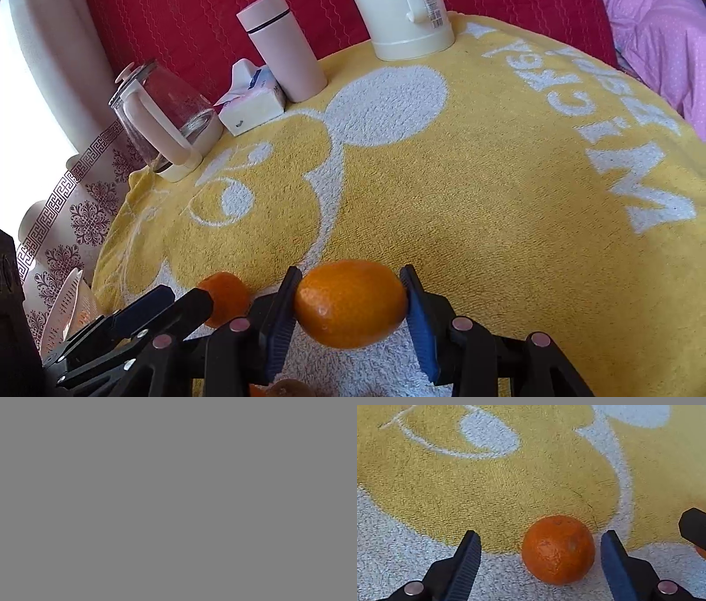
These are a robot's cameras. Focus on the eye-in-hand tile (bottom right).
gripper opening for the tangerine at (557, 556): 3.9 centimetres
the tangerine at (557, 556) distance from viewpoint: 12.6 centimetres
